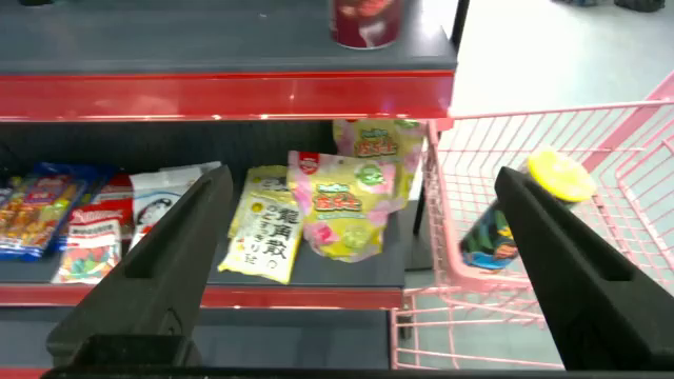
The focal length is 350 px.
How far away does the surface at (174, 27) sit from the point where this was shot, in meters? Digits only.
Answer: 0.359
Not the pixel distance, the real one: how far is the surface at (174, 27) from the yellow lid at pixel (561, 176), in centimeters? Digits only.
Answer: 43.2
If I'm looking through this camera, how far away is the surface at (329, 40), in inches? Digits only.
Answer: 12.8
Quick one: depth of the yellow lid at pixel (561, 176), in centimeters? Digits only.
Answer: 36.0
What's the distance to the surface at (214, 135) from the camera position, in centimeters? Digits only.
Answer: 73.6
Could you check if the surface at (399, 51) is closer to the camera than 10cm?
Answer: no
